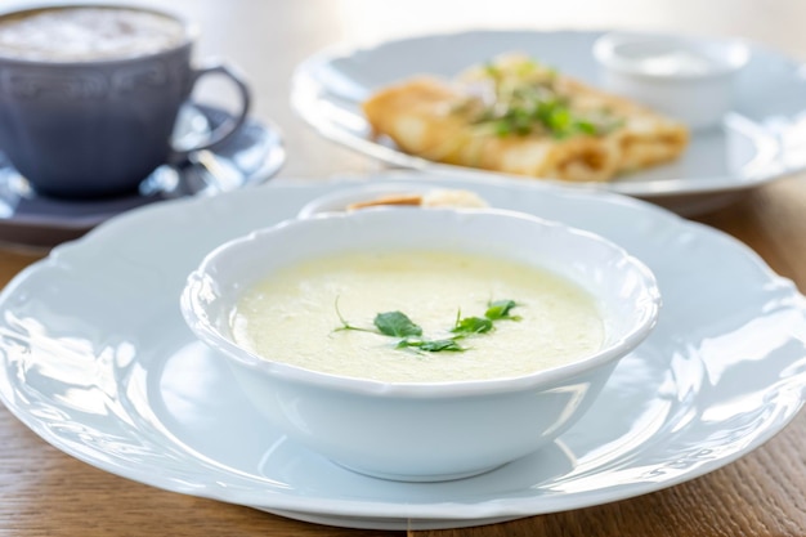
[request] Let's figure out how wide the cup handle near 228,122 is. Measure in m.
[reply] That'd be about 0.027 meters.
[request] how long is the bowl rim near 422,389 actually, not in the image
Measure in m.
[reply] About 0.132 meters, I think.
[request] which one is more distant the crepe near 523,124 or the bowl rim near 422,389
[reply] It's the crepe.
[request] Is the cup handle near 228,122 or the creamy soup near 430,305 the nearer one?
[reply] The creamy soup sits closer.
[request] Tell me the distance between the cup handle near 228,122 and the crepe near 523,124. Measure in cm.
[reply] Around 13.8 centimeters.
